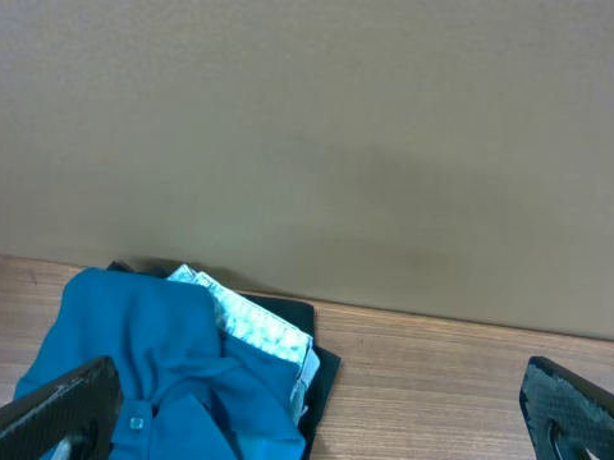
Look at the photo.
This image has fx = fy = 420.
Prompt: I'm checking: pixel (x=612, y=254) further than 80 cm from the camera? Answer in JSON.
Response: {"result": false}

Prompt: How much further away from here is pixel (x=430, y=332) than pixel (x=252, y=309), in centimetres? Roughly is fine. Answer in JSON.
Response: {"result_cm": 10}

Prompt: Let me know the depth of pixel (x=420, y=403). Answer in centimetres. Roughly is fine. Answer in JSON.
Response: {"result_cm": 47}

